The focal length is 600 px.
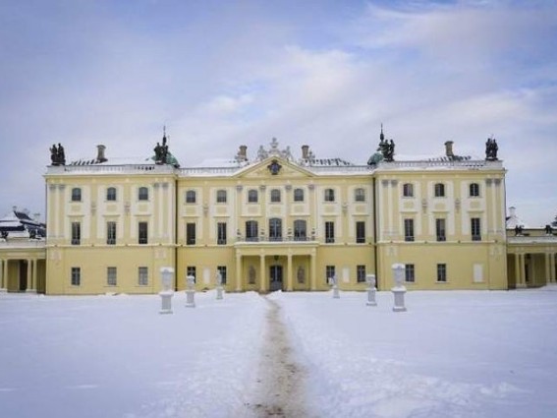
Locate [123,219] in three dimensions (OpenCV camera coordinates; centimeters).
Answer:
(-1308, 91, 5080)

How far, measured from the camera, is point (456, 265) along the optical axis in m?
49.5

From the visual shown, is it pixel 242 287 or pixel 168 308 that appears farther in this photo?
pixel 242 287

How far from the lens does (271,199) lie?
51.3m

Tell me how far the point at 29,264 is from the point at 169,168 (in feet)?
48.3

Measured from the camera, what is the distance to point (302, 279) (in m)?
50.8

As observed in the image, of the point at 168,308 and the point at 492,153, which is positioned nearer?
the point at 168,308

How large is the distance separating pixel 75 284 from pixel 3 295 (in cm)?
549

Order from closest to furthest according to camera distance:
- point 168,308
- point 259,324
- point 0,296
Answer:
point 259,324 < point 168,308 < point 0,296

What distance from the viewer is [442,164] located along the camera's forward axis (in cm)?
5041

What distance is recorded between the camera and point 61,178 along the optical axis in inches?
2008

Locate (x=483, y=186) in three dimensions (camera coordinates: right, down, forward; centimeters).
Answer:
(1706, -188, 4996)

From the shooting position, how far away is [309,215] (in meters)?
51.1

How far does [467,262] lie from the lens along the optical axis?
162 feet

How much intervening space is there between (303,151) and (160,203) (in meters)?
14.2

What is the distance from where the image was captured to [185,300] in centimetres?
3677

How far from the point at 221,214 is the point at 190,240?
137 inches

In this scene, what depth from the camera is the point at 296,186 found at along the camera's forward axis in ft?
169

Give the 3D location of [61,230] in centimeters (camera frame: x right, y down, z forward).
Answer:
(-1827, 182, 5076)

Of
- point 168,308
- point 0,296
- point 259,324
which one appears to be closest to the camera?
point 259,324

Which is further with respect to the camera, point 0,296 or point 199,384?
point 0,296

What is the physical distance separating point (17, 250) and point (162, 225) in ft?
43.0

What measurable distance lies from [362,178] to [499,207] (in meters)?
11.4
